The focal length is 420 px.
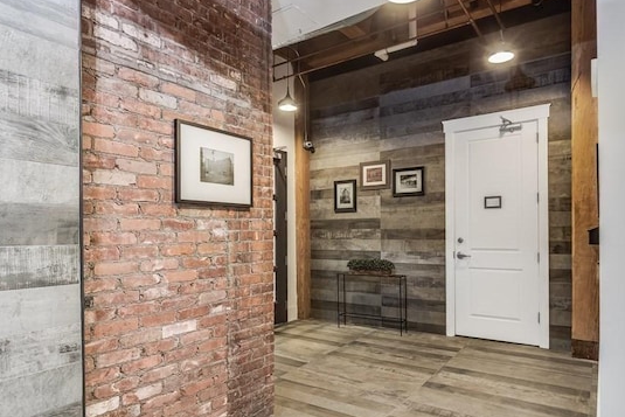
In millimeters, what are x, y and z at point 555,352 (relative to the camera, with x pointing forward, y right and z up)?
(4001, 2385, -1409)

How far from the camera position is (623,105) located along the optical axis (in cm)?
146

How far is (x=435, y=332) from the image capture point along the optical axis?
4.80 m

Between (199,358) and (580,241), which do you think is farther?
(580,241)

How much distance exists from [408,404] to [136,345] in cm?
200

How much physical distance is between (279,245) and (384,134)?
1998 millimetres

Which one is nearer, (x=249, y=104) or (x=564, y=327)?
(x=249, y=104)

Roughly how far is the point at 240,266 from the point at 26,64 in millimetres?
1467

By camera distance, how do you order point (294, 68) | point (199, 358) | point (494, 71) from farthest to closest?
1. point (294, 68)
2. point (494, 71)
3. point (199, 358)

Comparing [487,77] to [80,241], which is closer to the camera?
[80,241]

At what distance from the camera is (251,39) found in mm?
2655

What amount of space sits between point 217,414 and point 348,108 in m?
4.17

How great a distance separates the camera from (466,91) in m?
4.64

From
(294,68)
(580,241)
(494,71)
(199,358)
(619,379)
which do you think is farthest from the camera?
(294,68)

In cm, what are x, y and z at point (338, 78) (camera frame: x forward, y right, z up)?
(565, 35, 177)

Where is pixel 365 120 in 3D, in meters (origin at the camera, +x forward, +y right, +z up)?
(5.40, 0.69, 1.14)

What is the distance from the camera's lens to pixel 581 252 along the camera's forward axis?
146 inches

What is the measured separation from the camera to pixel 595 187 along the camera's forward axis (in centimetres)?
358

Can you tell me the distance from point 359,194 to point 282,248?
126 cm

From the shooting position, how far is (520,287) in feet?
14.0

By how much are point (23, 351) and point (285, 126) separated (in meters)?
4.56

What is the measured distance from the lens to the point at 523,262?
13.9 ft

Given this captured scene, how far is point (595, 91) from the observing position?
2772 millimetres
